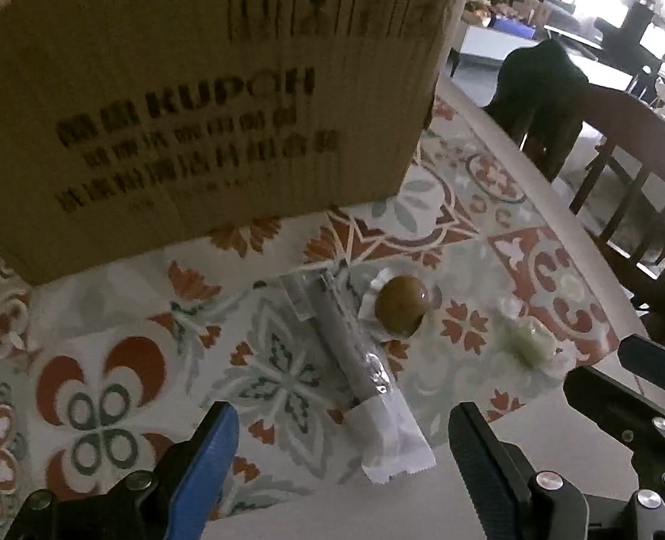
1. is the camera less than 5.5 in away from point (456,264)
no
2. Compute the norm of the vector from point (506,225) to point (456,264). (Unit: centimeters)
5.7 cm
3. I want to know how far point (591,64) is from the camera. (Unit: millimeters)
1990 mm
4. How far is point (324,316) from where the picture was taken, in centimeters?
15.9 cm
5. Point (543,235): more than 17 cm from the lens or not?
yes
